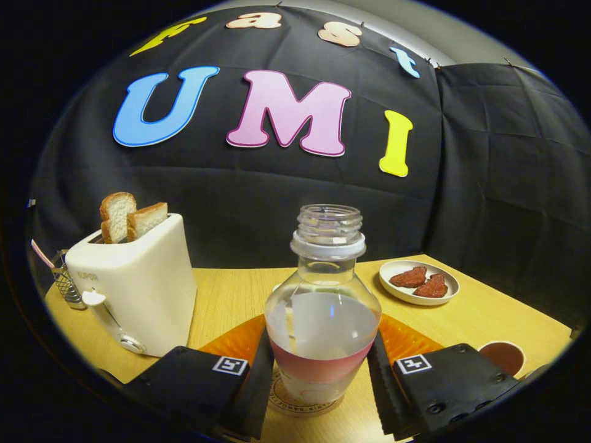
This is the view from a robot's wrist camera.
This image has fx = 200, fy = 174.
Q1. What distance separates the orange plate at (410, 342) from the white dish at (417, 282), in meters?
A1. 0.37 m.

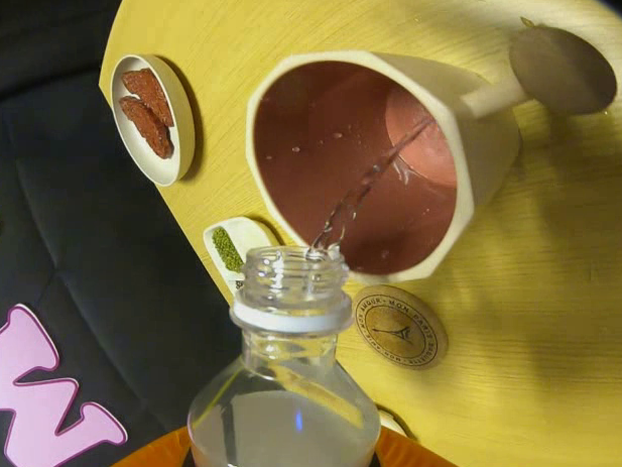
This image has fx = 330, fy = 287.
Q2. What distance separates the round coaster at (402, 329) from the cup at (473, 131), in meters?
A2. 0.22 m.

